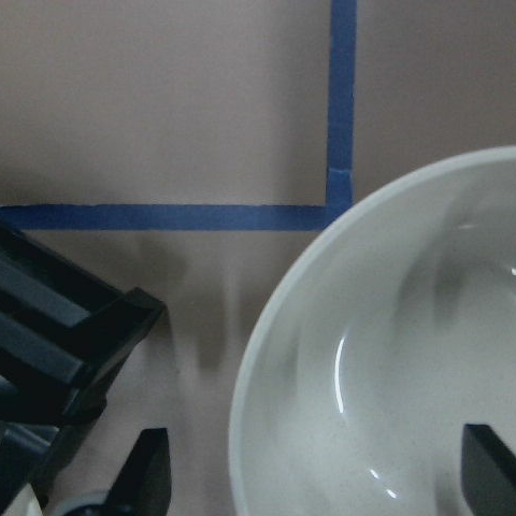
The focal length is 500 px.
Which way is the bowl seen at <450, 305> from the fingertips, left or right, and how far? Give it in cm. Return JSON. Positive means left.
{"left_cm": -5.4}
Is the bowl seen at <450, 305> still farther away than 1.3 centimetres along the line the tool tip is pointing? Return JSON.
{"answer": true}
